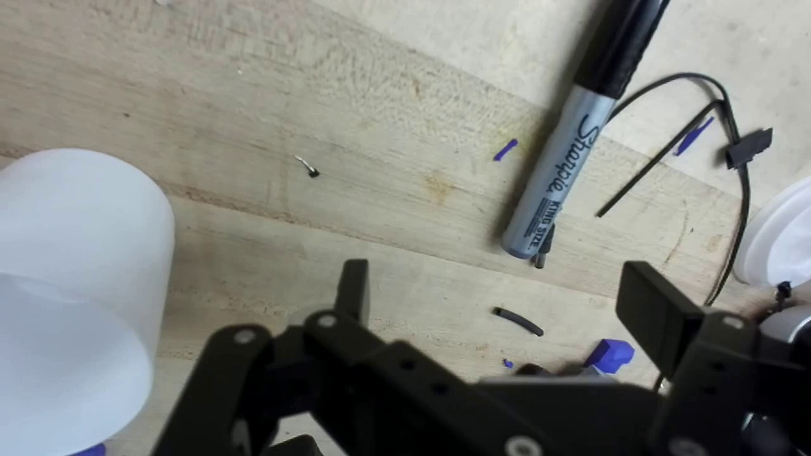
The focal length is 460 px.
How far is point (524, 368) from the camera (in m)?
0.33
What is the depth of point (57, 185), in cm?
14.8
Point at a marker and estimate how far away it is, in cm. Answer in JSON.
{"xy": [629, 23], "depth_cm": 19.6}
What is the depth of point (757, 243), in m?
0.32
